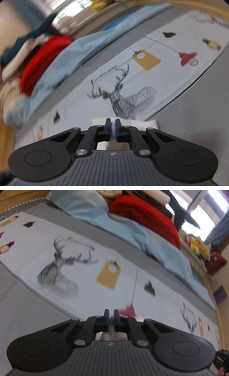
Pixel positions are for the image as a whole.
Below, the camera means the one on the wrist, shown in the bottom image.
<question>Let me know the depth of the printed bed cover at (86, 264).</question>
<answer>Around 32.7 cm</answer>
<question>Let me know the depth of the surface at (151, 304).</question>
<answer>Around 35.5 cm</answer>
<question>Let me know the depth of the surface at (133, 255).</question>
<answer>Around 49.5 cm</answer>
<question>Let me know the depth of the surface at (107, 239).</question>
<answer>Around 47.9 cm</answer>
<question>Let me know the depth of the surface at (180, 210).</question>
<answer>Around 54.7 cm</answer>
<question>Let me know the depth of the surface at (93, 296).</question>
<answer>Around 27.6 cm</answer>
